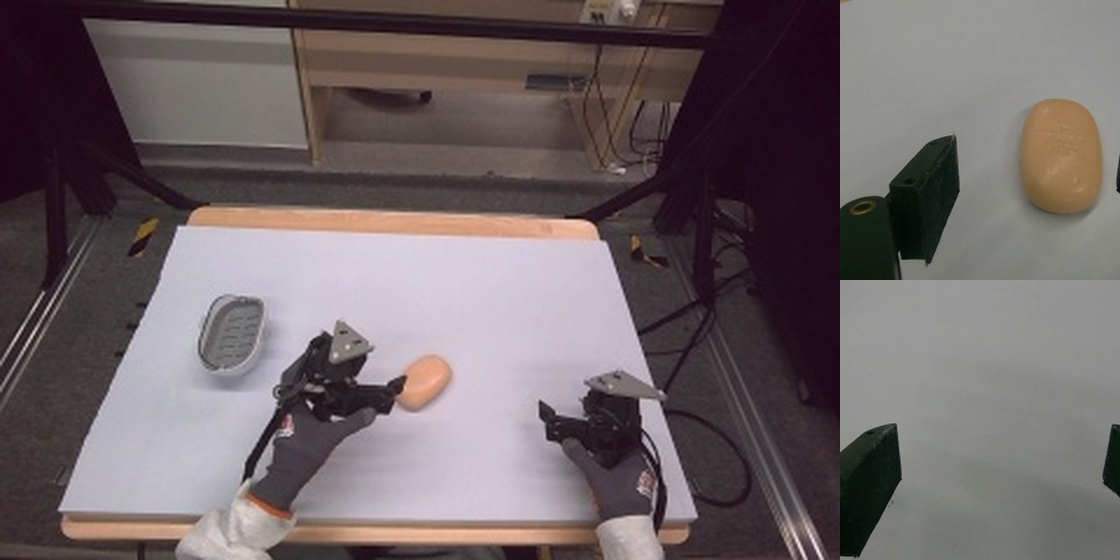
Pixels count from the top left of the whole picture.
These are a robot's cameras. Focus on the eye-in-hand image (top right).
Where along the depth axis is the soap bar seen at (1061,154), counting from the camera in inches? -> I'd say 6.8 in.
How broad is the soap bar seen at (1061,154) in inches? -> I'd estimate 2.2 in.
